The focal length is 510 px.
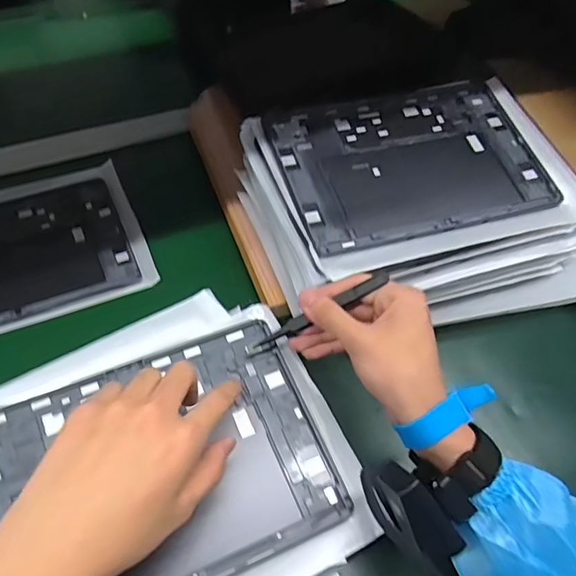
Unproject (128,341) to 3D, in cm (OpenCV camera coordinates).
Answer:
(-12.9, 4.4, 40.7)

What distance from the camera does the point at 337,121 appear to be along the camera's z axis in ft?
1.731

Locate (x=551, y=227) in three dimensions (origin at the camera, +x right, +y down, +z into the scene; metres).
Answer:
(0.255, -0.057, 0.511)

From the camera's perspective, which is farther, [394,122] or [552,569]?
[394,122]

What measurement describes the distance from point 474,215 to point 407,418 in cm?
23.4

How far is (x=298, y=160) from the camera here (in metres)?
0.490

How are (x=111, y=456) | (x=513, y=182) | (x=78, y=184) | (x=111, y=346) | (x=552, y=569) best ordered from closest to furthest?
1. (x=111, y=456)
2. (x=552, y=569)
3. (x=111, y=346)
4. (x=513, y=182)
5. (x=78, y=184)

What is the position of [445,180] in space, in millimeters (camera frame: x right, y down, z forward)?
(153, -103, 513)

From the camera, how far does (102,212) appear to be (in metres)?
0.600

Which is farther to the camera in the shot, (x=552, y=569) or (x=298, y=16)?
(x=298, y=16)

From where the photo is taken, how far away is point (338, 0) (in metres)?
0.922

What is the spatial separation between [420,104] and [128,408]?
44.5 centimetres

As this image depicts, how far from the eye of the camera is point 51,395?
1.211 ft

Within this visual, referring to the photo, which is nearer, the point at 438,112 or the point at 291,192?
the point at 291,192

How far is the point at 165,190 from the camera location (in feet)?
2.365

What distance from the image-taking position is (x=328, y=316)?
36.6cm

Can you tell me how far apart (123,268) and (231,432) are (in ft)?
0.844

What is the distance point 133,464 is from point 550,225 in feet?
1.465

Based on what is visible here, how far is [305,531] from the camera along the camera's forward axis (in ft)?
1.135

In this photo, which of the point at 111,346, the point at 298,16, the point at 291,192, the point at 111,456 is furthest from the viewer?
the point at 298,16

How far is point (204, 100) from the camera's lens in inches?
27.29

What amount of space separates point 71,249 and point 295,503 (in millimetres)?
376

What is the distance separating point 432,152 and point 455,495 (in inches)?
13.15
